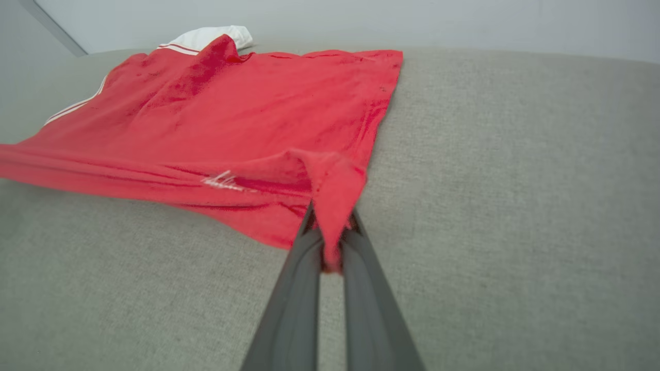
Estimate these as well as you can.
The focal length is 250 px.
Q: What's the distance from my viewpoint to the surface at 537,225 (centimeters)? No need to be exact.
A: roughly 17 centimeters
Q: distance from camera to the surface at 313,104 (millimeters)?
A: roughly 247 millimeters
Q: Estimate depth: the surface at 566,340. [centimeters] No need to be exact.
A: roughly 13 centimeters
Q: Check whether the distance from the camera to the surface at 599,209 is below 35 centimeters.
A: yes
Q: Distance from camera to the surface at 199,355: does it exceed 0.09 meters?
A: yes
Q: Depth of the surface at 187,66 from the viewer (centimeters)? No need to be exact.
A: roughly 31 centimeters
